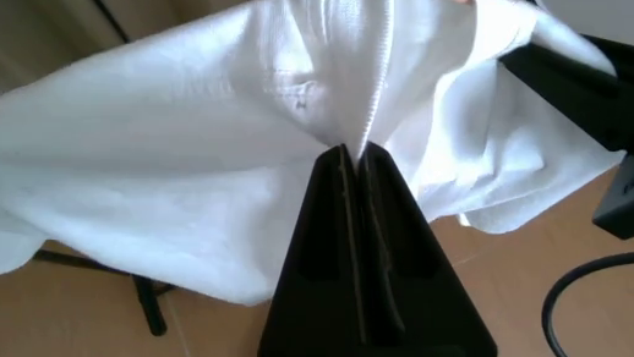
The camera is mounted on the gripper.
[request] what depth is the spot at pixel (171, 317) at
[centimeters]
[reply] 126.6 cm
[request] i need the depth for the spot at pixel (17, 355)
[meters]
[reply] 1.229 m
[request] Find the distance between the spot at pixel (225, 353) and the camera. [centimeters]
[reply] 123.2 cm
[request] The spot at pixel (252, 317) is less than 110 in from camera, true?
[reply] yes
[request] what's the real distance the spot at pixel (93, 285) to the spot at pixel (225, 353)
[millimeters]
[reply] 491 mm
